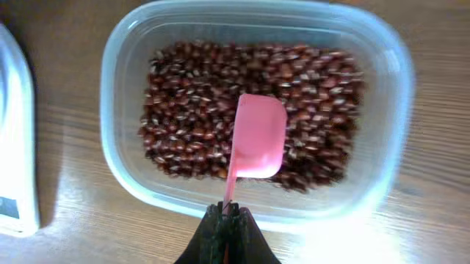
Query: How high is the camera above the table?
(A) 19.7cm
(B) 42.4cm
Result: (A)
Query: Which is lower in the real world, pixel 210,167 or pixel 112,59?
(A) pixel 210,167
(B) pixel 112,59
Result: (A)
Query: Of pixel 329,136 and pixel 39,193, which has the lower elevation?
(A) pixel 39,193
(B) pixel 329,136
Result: (A)
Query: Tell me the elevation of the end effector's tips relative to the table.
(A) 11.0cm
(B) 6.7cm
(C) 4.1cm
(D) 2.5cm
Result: (A)
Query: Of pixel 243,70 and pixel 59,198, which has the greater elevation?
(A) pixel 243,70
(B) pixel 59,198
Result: (A)
